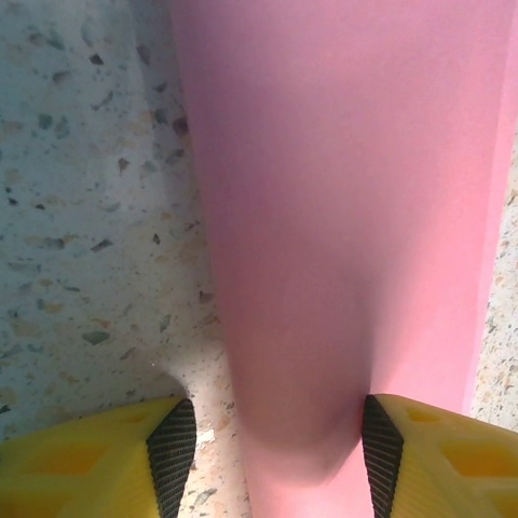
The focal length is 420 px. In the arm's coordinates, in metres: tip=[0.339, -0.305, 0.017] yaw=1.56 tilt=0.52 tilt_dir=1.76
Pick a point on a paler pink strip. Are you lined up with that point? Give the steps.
Paler pink strip: pixel (353, 123)
Going straight down, the gripper lands at: (266, 402)
Offset right in the image ≈ 0.019 m
Offset up in the image ≈ 0.061 m
Image right, in the arm's axes = (cos(yaw), sin(yaw)) = (cos(1.56), sin(1.56)) = (0.011, 1.000)
Image up, in the arm's axes = (-sin(yaw), cos(yaw)) = (-1.000, 0.011)
Move = offset right × image right + offset up × image up = 0.019 × (0.011, 1.000) + 0.061 × (-1.000, 0.011) = (-0.061, 0.020) m
Target = tip + move = (0.339, -0.305) + (-0.061, 0.020) = (0.278, -0.285) m
Distance to move = √((-0.061)² + 0.020²) = 0.064 m
Lined up (within 0.02 m)? 0.064 ≥ 0.02, so no
